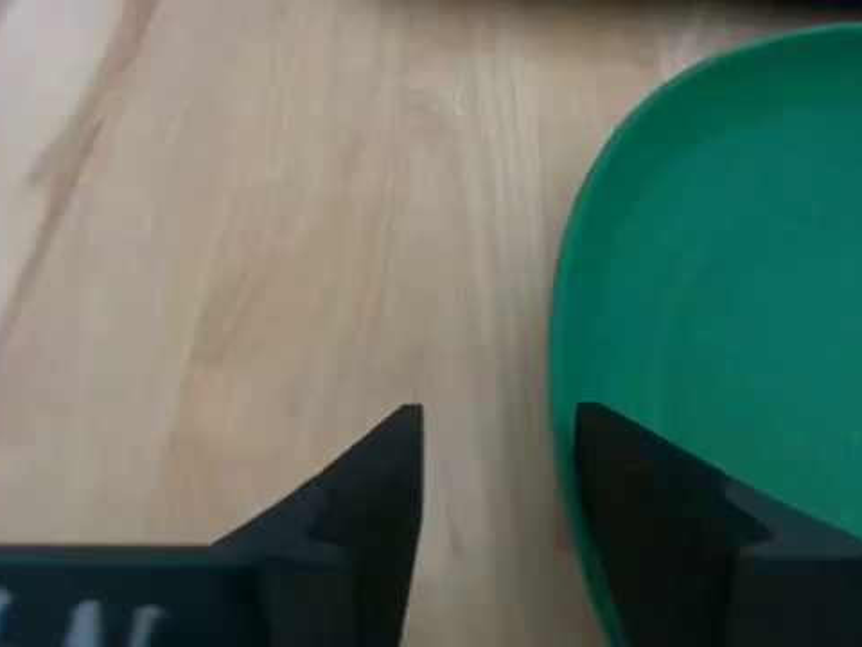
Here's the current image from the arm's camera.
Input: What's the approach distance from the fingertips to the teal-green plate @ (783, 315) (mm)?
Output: 43 millimetres
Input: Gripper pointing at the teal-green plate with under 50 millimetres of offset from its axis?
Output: no
